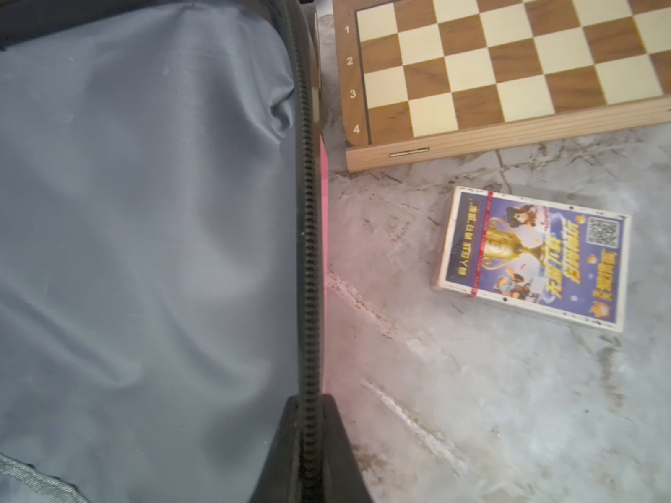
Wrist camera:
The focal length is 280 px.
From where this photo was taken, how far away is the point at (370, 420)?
Around 17.5 centimeters.
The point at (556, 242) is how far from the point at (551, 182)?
About 4.8 centimeters.
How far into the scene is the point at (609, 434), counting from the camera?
Depth: 16.3 centimeters.
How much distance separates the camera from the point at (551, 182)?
About 19.4 centimeters from the camera.
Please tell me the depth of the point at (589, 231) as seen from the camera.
16.8 centimeters, roughly.
